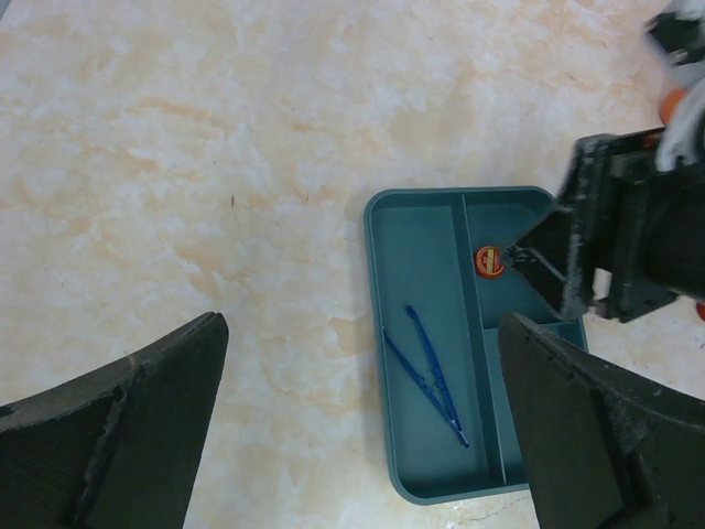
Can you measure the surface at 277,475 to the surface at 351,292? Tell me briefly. Somewhere around 5.3 inches.
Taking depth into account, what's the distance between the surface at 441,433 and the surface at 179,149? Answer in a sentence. That's roughly 11.2 inches.
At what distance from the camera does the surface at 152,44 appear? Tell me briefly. Maybe 14.9 inches.
